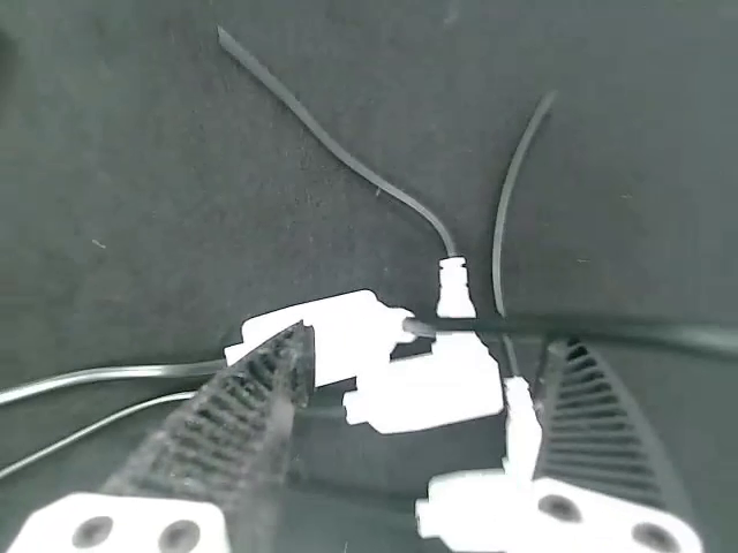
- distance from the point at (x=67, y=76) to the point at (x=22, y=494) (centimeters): 15.7
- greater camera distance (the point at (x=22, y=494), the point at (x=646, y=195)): point at (x=646, y=195)
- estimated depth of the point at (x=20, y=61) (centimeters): 19.8
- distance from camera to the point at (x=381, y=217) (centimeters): 22.3
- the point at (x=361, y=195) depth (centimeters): 22.2
